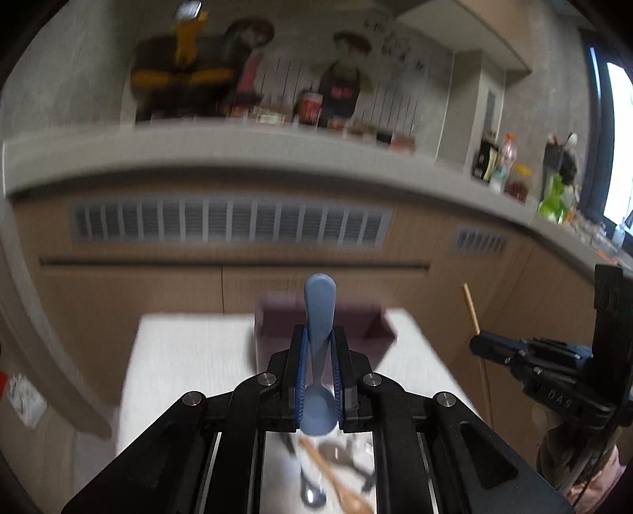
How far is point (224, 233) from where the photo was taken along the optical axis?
1.174 ft

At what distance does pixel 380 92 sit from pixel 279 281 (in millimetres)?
882

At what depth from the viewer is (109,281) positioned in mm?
327

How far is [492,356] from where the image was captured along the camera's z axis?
14.7 centimetres

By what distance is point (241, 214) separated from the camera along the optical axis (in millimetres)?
351

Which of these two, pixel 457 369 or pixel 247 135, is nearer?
pixel 247 135

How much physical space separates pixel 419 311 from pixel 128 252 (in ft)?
2.178

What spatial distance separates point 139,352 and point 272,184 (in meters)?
0.346

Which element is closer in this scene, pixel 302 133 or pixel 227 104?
pixel 302 133

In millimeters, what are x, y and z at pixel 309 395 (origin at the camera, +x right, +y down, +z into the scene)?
(-5, 75, 128)

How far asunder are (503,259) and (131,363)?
3.208 feet

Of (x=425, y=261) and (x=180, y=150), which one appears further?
(x=425, y=261)

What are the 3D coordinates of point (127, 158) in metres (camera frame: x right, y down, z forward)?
(-0.260, -0.149, 0.231)

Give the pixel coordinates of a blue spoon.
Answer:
(319, 356)

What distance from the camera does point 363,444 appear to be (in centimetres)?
26.0

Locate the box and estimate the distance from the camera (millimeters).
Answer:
(356, 333), 381 millimeters

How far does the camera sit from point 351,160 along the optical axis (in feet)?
1.081

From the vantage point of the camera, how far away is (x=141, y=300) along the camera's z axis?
14.38 inches

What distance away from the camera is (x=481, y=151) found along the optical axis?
756mm
